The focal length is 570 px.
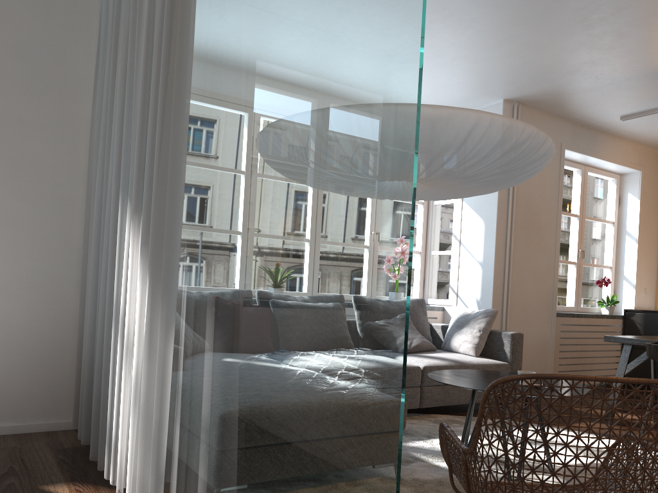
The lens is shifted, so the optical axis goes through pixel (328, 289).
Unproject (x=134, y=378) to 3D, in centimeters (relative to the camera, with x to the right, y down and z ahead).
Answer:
(-72, 33, 211)

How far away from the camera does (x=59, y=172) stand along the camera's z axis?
331 centimetres

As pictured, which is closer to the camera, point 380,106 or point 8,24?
point 380,106

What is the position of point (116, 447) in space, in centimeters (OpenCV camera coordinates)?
(-88, 66, 236)

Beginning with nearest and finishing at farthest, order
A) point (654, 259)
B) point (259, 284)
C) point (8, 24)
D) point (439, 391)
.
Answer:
point (259, 284)
point (8, 24)
point (439, 391)
point (654, 259)

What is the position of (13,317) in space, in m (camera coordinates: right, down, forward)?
(-1.78, 0.16, 3.20)

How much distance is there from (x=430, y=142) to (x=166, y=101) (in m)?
1.02

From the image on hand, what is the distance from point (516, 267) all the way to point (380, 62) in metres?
4.67

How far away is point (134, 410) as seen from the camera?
6.91 ft

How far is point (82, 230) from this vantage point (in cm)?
339

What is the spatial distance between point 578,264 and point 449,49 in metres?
3.20

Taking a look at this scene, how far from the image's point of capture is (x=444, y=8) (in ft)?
12.2

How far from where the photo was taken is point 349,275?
118cm

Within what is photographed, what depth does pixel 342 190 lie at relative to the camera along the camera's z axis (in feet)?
4.00

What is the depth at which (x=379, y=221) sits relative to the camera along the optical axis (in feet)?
3.63

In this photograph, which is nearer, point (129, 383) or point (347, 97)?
point (347, 97)

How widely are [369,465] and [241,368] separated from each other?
0.62 metres

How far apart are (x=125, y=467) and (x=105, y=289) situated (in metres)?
0.84

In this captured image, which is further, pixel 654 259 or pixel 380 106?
pixel 654 259

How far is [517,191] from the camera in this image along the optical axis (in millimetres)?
5452

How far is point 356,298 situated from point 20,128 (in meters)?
2.87

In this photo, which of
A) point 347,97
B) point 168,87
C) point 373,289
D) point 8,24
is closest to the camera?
point 373,289

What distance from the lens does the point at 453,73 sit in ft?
15.6
